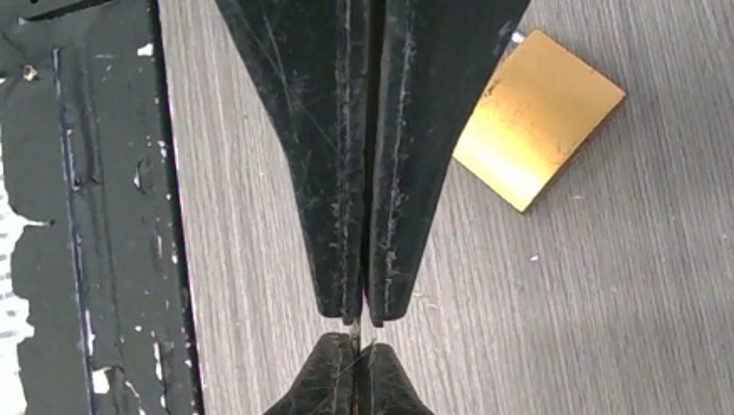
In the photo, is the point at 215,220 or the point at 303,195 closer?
the point at 303,195

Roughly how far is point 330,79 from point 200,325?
302 millimetres

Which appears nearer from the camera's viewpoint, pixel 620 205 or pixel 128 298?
pixel 620 205

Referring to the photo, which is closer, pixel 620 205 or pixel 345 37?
pixel 345 37

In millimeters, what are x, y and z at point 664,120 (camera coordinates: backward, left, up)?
(-316, -128, 37)

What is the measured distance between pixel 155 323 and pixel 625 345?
231mm

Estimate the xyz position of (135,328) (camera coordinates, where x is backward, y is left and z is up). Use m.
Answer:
(-0.376, 0.121, -0.064)

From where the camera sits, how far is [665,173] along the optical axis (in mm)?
312

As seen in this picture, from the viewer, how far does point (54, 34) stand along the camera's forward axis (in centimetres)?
41.5

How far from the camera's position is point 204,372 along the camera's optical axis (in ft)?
1.188

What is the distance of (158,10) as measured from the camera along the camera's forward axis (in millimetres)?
405

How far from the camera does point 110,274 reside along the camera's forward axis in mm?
385

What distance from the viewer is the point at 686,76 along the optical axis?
1.035 feet

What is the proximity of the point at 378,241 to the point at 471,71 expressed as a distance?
3.1cm

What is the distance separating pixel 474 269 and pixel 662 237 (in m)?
0.082

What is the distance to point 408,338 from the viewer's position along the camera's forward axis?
1.096 feet

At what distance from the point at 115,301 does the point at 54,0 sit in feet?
0.560

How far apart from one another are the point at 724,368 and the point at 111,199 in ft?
1.015

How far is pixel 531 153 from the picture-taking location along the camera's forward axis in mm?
312

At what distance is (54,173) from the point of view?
0.402 m

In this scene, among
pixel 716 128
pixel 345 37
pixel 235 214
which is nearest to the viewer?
pixel 345 37

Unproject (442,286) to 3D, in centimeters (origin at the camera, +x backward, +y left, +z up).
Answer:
(-33.3, -3.5, -3.7)

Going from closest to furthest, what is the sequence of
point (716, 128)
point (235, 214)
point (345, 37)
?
1. point (345, 37)
2. point (716, 128)
3. point (235, 214)
